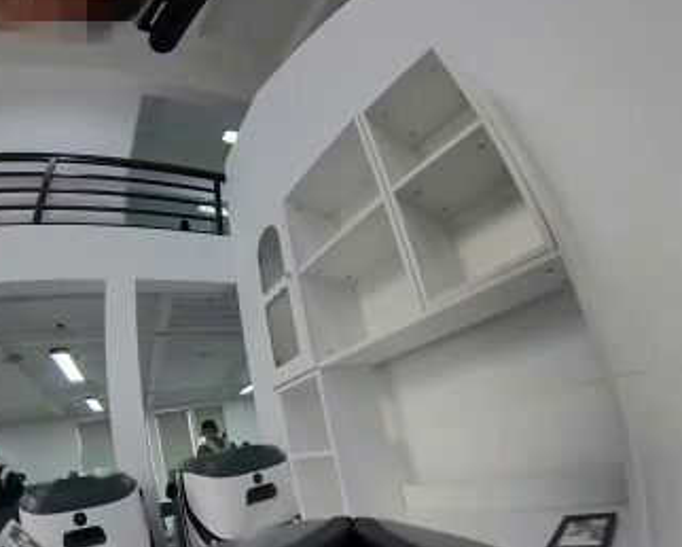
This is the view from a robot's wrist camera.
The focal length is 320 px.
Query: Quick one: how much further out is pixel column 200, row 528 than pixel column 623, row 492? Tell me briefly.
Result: Depth difference is 638 mm.
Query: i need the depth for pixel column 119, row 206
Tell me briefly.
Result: Somewhere near 2557 mm.
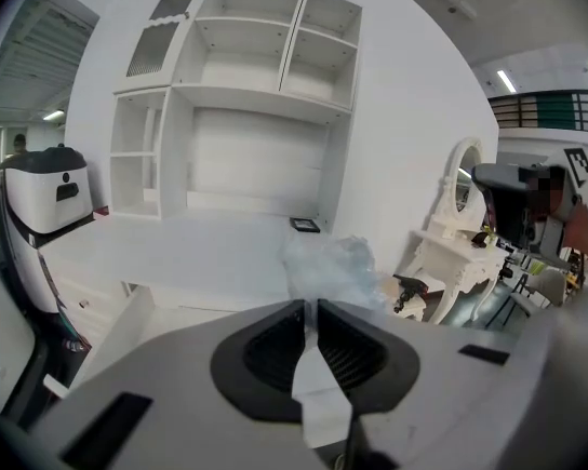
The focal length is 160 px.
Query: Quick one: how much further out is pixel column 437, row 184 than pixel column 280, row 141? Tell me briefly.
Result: Depth difference is 163 mm.
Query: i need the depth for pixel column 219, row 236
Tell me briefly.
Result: Somewhere near 508 mm.
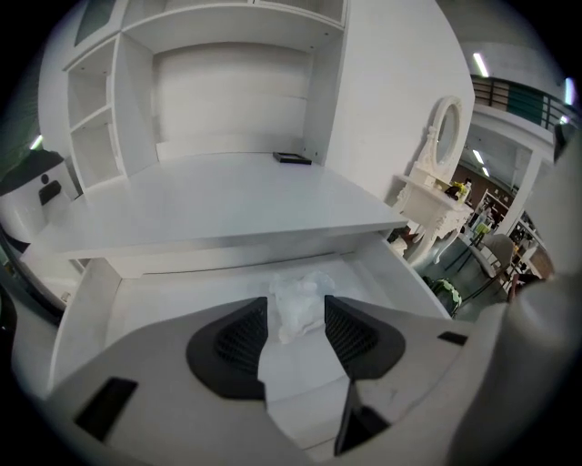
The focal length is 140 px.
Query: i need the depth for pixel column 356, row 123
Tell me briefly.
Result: Somewhere near 580 mm.
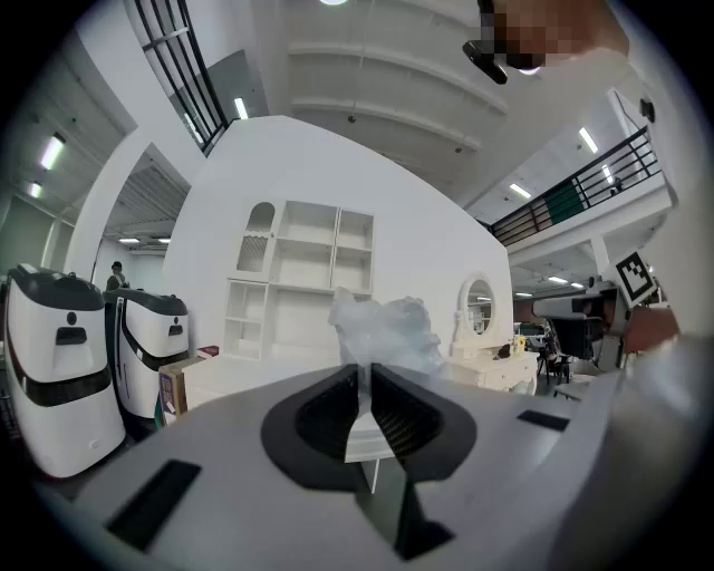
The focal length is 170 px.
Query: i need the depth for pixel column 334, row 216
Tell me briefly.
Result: Somewhere near 1319 mm.
